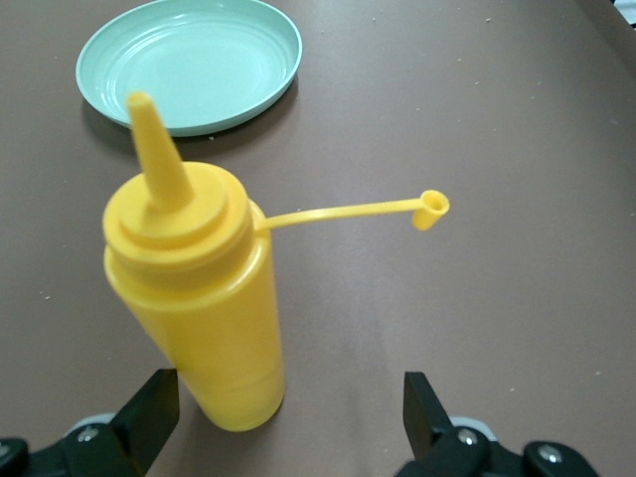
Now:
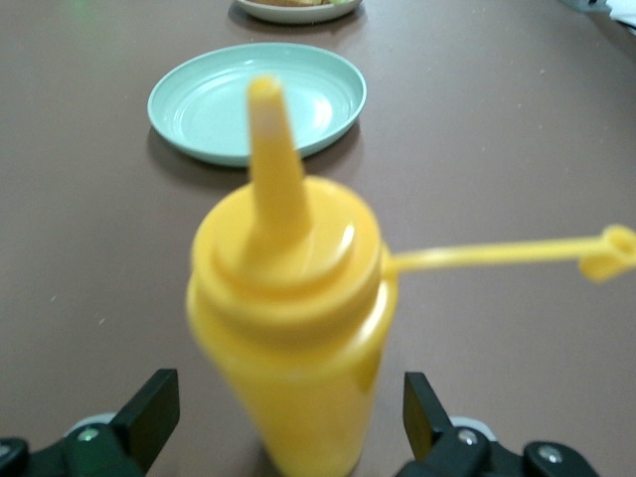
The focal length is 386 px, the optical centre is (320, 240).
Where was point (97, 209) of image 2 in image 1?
[35, 185]
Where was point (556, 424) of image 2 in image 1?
[451, 368]
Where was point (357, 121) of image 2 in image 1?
[294, 81]
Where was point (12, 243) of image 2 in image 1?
out of view
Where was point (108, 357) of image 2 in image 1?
[56, 331]
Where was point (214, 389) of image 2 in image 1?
[154, 354]
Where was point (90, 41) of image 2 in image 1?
out of view
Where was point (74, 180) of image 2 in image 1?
[7, 155]
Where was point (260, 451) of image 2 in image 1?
[196, 405]
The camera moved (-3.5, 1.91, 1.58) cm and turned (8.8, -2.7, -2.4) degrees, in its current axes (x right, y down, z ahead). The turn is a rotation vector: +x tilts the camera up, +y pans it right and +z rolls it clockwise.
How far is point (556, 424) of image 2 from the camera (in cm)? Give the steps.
Match in image 1: (451, 368)
Lens distortion: small
Without the rotation = (451, 368) rotated by (-8.8, 2.7, 2.4) degrees = (474, 447)
Disparity in x = 474 - 556 = -82 px
Pixels from centre = 474 - 320 = 154 px
Depth = (focal length * move right - pixels from centre * move ahead) / disparity = (386 * (-3.5) - 154 * 1.58) / (-82) = (-1351 - 243.32) / (-82) = -1594.32 / (-82) = 19.4 cm
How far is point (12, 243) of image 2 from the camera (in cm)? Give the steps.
Match in image 1: out of view, so can't triangulate
Estimated depth ~ 27.2 cm
